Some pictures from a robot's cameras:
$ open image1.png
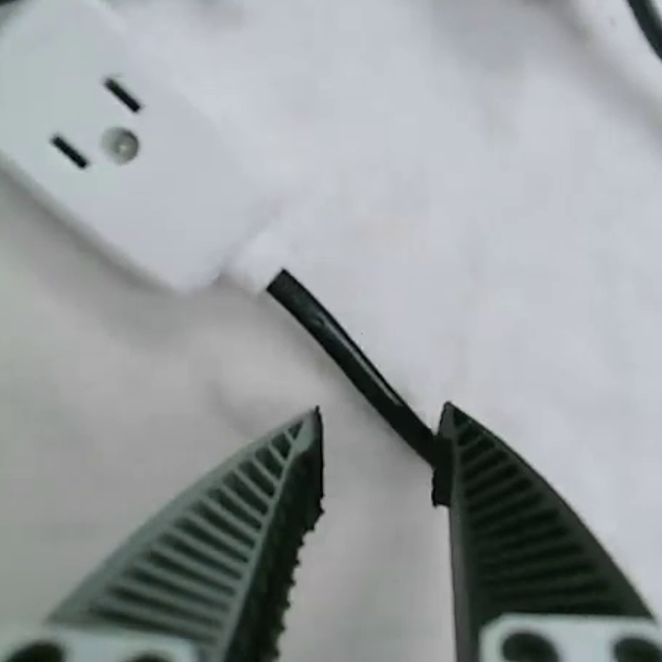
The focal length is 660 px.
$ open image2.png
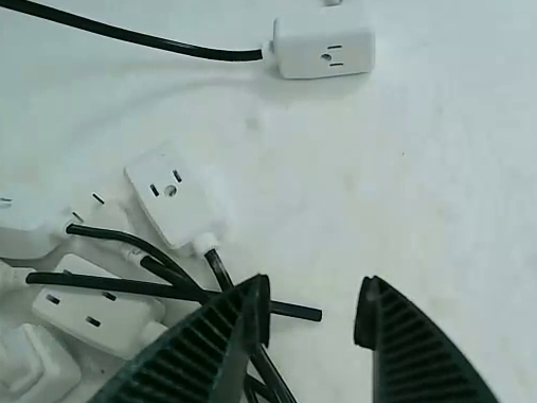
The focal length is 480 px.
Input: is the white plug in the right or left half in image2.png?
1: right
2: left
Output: 2
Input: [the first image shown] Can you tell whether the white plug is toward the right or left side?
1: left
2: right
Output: 1
